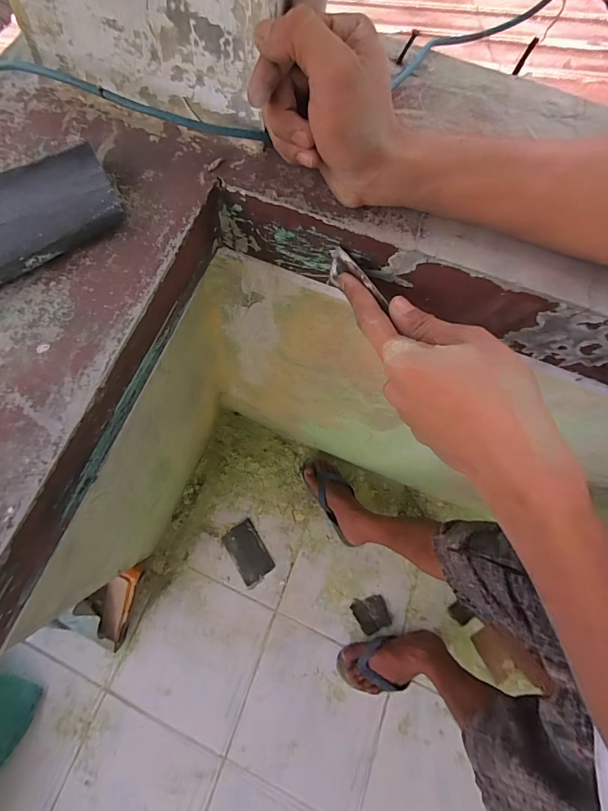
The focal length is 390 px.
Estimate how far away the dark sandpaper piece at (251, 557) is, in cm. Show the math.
Edge pixels: (232, 526), (262, 580)
True size ≈ 16.2 cm
Size in the image = √((262 - 232)² + (580 - 526)²) = 62 px
Depth = focal length · true size / size in the image = 390 · 16.2 / 62 = 101.9 cm
